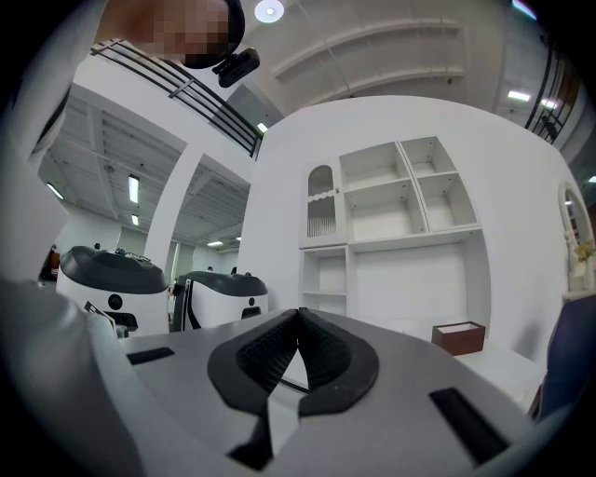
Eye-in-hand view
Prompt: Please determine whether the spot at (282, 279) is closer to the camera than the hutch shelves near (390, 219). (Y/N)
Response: N

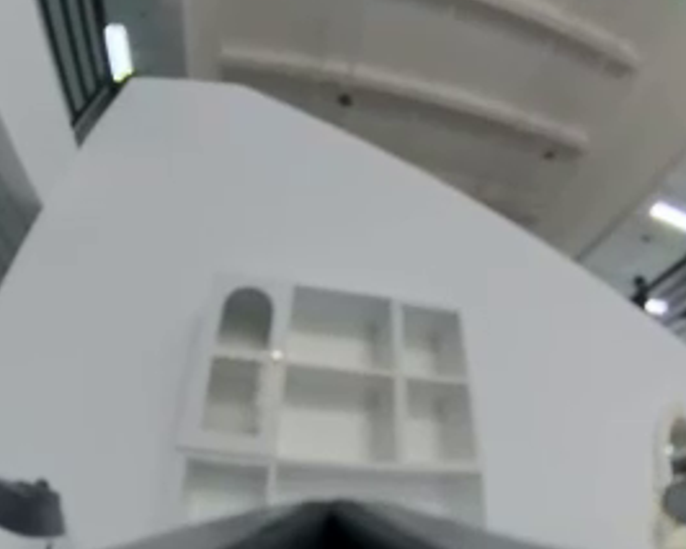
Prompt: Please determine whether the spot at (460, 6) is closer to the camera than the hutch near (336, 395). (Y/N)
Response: N

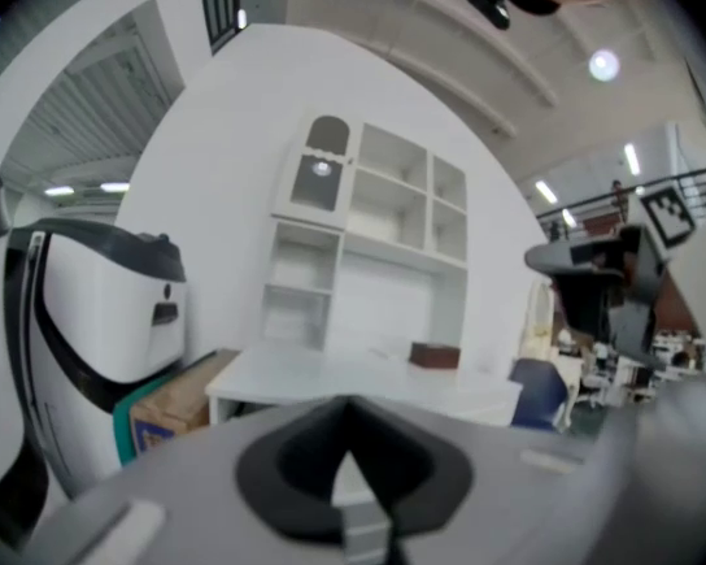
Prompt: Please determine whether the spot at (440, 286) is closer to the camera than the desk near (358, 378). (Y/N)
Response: N

